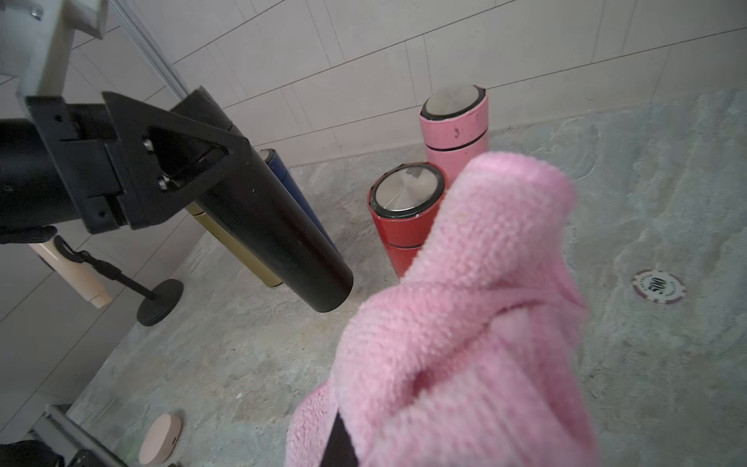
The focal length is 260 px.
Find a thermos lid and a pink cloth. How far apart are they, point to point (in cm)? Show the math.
Thermos lid: pixel (405, 192), depth ≈ 20.2 cm
Pink cloth: pixel (452, 386), depth ≈ 5.8 cm
Offset in the image plane ≈ 7.0 cm
Depth offset = 20.2 − 5.8 = 14.4 cm
Distance = √(offset in the image plane² + depth offset²) = √(7.0² + 14.4²) = 16.0 cm
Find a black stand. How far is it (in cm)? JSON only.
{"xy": [162, 299], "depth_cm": 61.6}
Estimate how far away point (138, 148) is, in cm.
14.0
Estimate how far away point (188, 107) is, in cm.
18.9
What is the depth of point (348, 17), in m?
0.505
